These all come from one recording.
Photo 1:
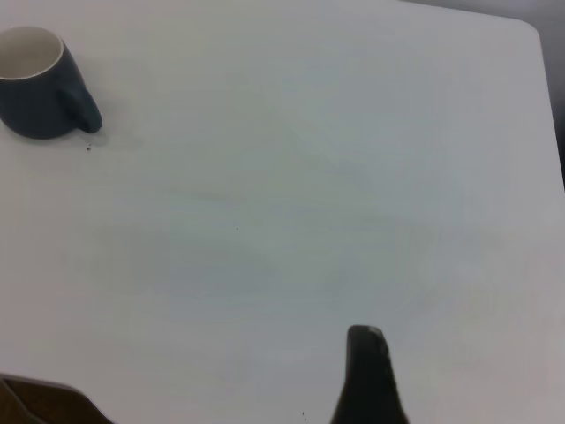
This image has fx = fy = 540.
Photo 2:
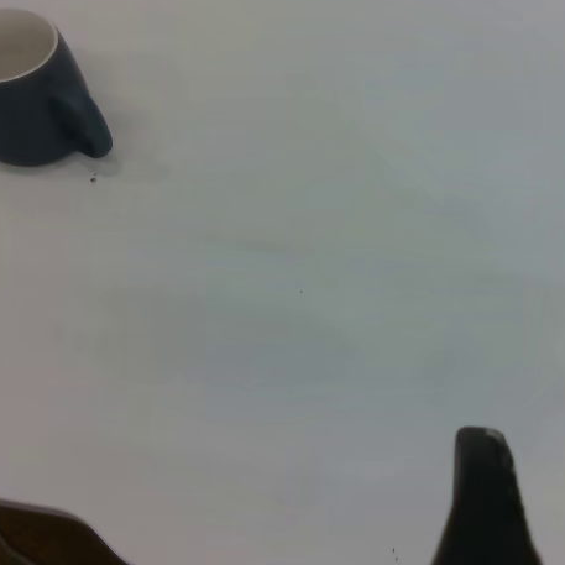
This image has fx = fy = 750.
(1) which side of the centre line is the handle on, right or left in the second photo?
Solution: left
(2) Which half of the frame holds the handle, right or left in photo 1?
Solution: left
